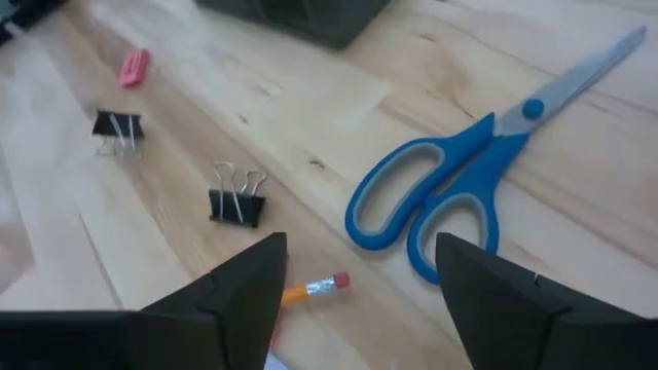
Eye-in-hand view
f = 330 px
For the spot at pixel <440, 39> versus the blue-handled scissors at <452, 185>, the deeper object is the spot at pixel <440, 39>.
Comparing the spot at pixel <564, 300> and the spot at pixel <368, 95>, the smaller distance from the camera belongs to the spot at pixel <564, 300>.
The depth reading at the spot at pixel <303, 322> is 16.5 cm.
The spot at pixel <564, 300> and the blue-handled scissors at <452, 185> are 10.5 cm apart.
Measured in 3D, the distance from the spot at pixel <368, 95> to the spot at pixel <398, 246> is 10.6 cm.
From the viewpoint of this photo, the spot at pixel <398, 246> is 16.9 cm away.
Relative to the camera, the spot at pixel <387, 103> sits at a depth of 21.4 cm.
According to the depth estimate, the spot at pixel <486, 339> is 7.8 cm from the camera.
